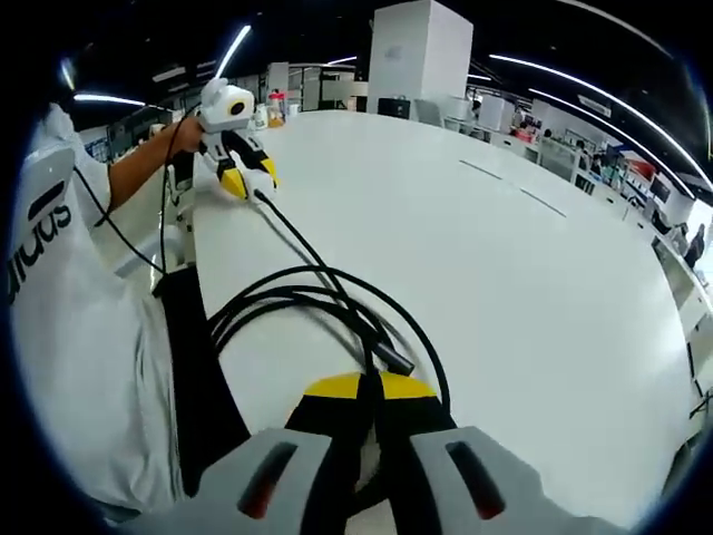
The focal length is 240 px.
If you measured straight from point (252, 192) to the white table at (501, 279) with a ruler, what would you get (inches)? 12.2 inches
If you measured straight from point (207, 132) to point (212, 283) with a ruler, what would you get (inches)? 9.5 inches
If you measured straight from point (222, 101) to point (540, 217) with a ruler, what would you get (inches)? 21.2 inches
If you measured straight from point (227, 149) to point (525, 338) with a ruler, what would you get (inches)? 18.0 inches
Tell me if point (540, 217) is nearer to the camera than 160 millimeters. no
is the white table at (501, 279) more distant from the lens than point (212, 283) yes
